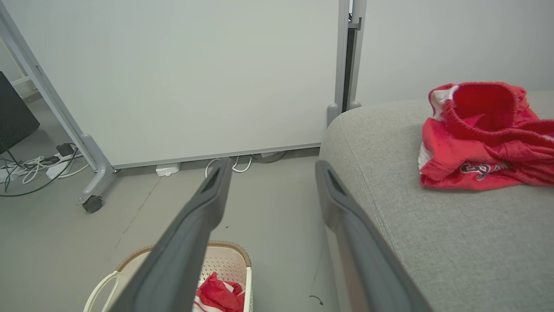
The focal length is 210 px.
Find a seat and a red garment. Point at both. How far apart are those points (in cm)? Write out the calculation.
Seat: at (433, 234), depth ≈ 21.6 cm
Red garment: at (480, 138), depth ≈ 23.2 cm
Gap across the image ≈ 12.4 cm
Depth gap = 23.2 - 21.6 = 1.6 cm
Straight-line distance = √(gap across the image² + depth gap²) = √(12.4² + 1.6²) = 12.5 cm
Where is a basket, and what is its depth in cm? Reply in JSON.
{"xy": [229, 260], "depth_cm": 47.2}
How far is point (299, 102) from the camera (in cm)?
75.4
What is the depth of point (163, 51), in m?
0.643
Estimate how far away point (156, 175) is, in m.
0.936
